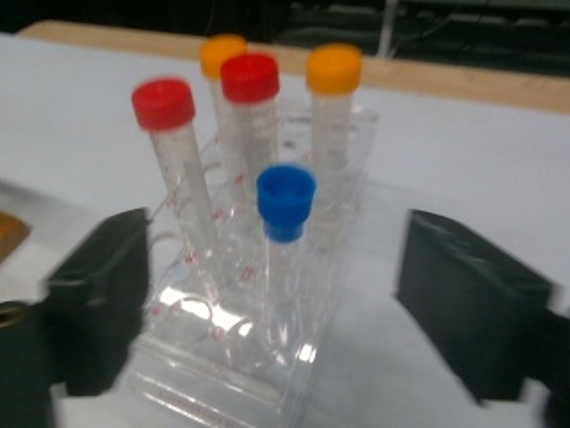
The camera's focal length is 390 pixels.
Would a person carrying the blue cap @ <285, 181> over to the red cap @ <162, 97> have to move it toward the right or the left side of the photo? left
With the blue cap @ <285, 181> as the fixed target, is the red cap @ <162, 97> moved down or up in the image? down
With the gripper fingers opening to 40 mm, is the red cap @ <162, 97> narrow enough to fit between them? yes
